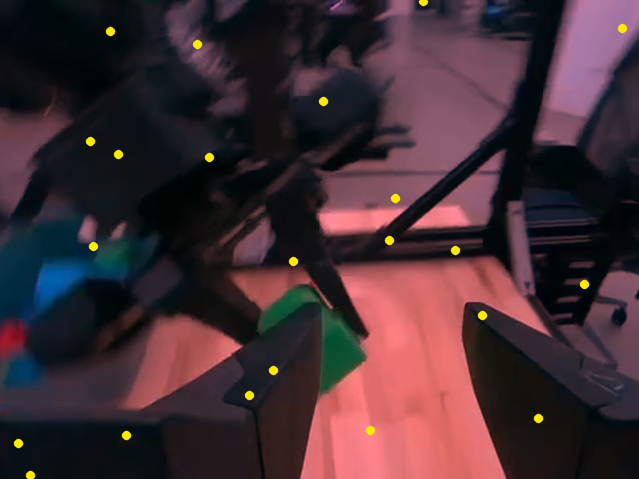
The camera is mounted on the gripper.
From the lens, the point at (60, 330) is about 18.2 centimeters away.
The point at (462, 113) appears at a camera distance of 400.4 centimeters.
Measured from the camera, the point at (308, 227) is 19.3 centimeters away.
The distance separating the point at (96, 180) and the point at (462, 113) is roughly 428.2 centimeters.
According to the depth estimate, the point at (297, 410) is 8.1 centimeters from the camera.
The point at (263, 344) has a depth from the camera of 8.1 centimeters.
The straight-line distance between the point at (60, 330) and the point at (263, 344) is 13.9 centimeters.
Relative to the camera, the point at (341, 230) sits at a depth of 80.5 centimeters.
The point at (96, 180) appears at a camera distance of 14.6 centimeters.
